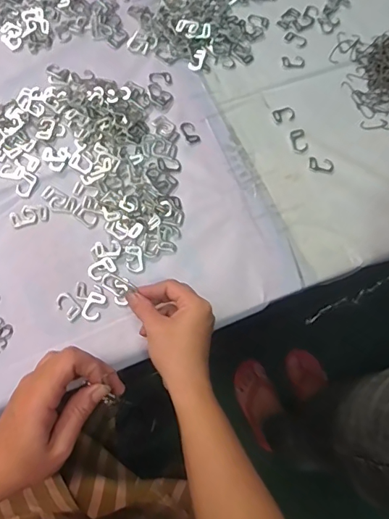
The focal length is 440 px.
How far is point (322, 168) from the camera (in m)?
0.546
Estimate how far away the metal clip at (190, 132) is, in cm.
55.9
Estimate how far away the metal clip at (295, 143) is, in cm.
55.5
